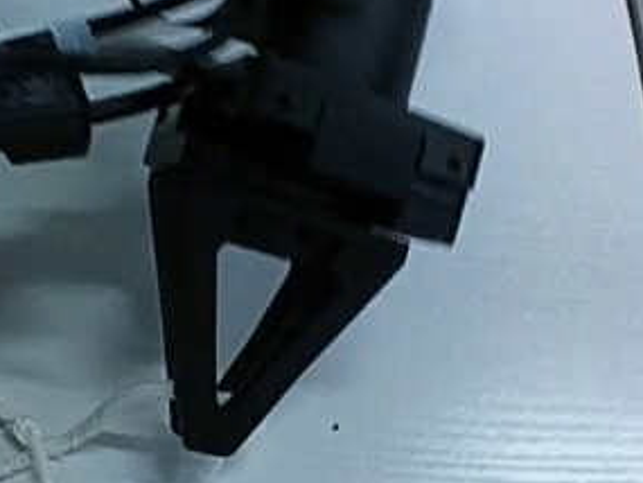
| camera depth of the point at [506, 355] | 10.5 inches |
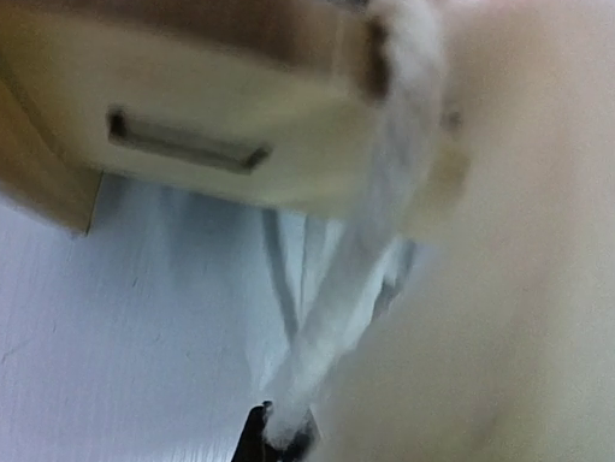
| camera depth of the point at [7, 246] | 4.1 inches |
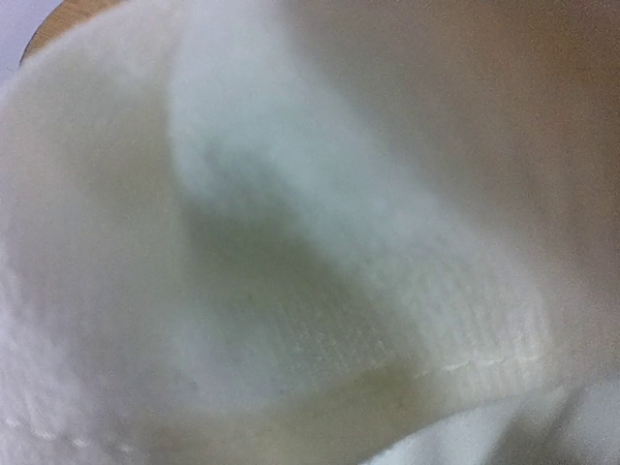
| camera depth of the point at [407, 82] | 3.3 inches |
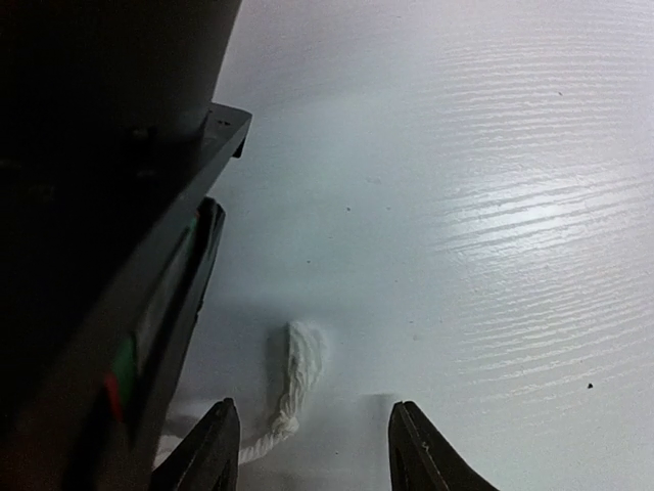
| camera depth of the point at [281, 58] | 5.5 inches |
